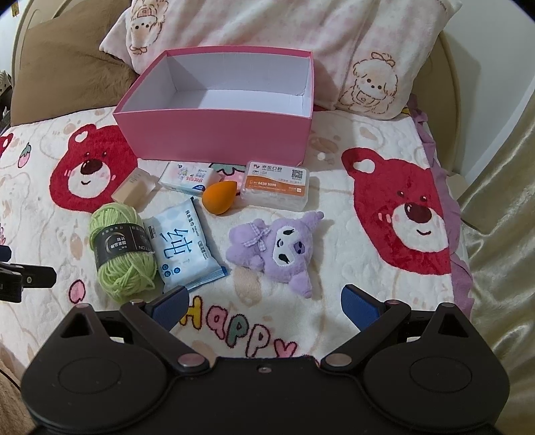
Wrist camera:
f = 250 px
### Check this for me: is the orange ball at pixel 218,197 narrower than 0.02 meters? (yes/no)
no

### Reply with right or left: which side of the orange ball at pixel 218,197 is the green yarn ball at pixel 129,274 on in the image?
left

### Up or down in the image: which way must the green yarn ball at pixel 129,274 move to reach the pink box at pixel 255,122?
up

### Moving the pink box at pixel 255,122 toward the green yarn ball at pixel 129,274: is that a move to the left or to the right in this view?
left

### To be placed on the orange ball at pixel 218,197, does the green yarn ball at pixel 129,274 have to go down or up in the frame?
up

